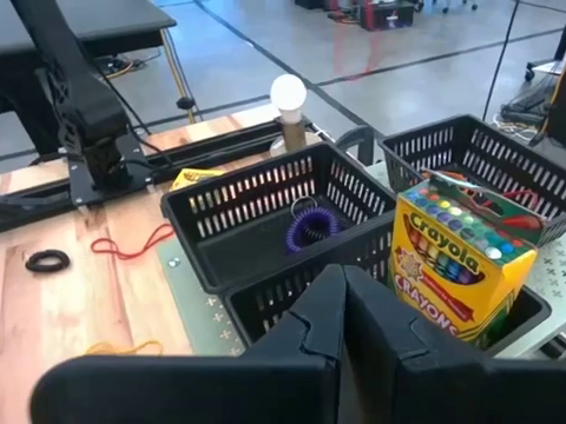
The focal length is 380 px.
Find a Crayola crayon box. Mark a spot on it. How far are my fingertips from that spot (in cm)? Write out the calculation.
Where the fingertips would meet: at (348, 280), depth ≈ 10.9 cm
Crayola crayon box: at (462, 263), depth ≈ 19.6 cm
Forward = object depth - fingertip depth = 19.6 - 10.9 = 8.7 cm
Right of the fingertips ≈ 6.8 cm
Down from the fingertips ≈ 0.6 cm
Straight-line distance = √(forward² + right² + down²) = √(8.7² + 6.8² + 0.6²) = 11.1 cm
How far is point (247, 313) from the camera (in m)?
0.236
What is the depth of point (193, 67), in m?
3.495
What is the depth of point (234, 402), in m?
0.036
